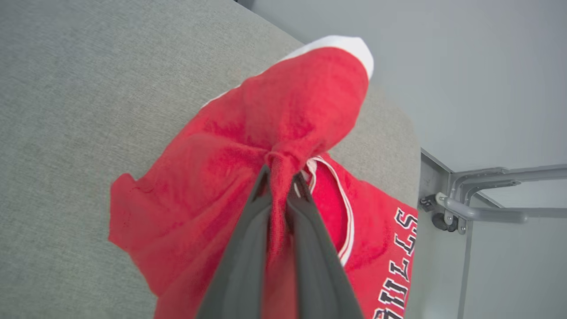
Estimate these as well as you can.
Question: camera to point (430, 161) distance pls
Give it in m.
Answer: 0.87 m.

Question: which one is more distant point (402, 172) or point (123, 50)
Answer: Point (402, 172).

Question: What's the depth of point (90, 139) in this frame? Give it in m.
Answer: 0.18 m.

